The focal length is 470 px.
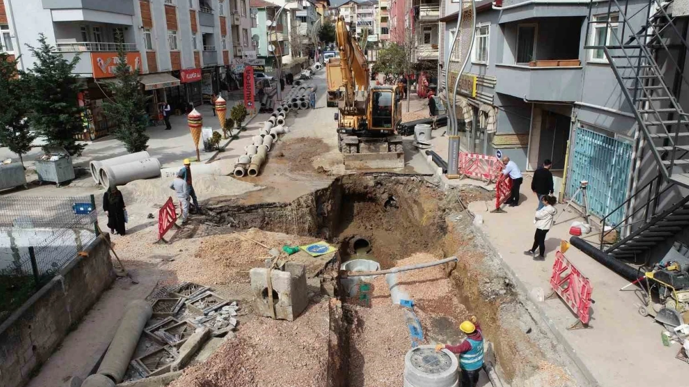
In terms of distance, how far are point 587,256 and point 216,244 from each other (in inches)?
353

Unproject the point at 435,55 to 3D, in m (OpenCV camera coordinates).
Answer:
(6.96, -10.63, 36.47)

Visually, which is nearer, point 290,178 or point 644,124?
point 644,124

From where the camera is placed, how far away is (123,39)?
89.8 feet

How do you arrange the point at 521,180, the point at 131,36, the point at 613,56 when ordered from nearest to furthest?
the point at 613,56
the point at 521,180
the point at 131,36

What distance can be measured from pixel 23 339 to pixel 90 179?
41.6 feet

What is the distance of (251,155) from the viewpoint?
20.2 m

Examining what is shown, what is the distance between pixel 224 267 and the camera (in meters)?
11.1

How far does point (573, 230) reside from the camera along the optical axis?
37.2ft

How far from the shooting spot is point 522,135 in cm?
1752

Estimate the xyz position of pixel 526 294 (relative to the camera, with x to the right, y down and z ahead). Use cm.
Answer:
(364, 203, 950)

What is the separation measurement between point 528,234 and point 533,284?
269 cm

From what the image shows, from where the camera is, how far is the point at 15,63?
17.4 meters

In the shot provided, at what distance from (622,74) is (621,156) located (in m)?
1.99

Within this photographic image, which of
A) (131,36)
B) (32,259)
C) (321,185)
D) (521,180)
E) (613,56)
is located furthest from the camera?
(131,36)

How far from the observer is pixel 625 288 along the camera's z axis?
9235 millimetres

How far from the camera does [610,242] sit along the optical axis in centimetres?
1118

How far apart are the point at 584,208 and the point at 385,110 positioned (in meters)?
9.34

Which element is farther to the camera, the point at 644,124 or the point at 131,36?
the point at 131,36

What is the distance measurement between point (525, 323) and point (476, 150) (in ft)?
42.3

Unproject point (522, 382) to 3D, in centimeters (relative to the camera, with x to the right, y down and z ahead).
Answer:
(306, 327, 816)

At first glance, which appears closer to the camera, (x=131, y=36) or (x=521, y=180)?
(x=521, y=180)

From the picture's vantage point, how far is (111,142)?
25067 mm
